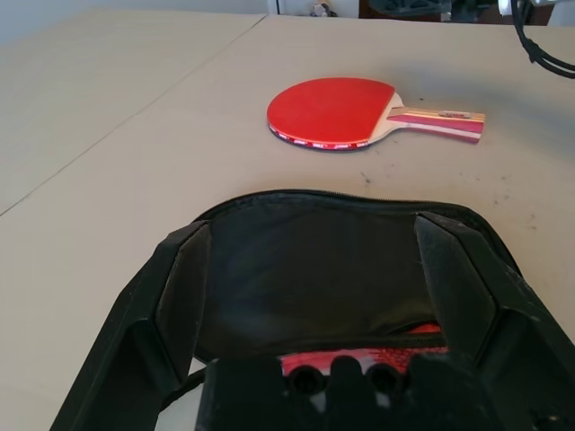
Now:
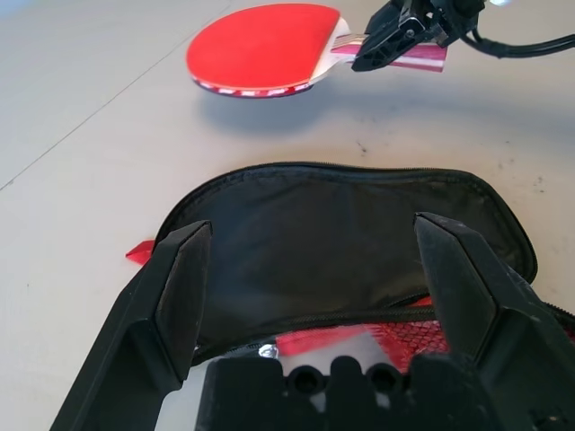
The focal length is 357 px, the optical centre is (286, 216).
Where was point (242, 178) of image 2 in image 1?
[251, 203]
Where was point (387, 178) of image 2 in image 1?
[389, 209]
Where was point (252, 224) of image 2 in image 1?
[259, 248]
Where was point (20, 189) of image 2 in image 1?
[36, 202]
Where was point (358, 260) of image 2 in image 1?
[360, 287]
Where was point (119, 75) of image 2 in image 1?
[136, 98]
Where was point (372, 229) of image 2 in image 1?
[374, 257]
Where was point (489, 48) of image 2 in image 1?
moved
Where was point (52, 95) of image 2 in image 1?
[70, 113]
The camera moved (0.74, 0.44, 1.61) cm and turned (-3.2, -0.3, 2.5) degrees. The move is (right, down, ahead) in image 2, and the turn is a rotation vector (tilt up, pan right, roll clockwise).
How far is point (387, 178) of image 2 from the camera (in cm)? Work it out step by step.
In image 1: (389, 209)
Lens distortion: small
Without the rotation = (389, 209) rotated by (3.2, 0.3, -2.5) degrees = (391, 184)
Parallax in y = 184 - 178 = 6 px, too small to triangulate
Estimated depth ~ 30.5 cm
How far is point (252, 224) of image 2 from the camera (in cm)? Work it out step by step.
In image 1: (259, 248)
Lens distortion: small
Without the rotation = (259, 248) rotated by (3.2, 0.3, -2.5) degrees = (262, 229)
Parallax in x = 262 - 252 = 10 px
Pixels from centre = 262 - 286 = -24 px
Depth = (focal length * move right - pixels from centre * move ahead) / parallax = (357 * 0.74 - (-24) * 1.61) / 10 = (264.18 - (-38.64)) / 10 = 302.82 / 10 = 30.3 cm
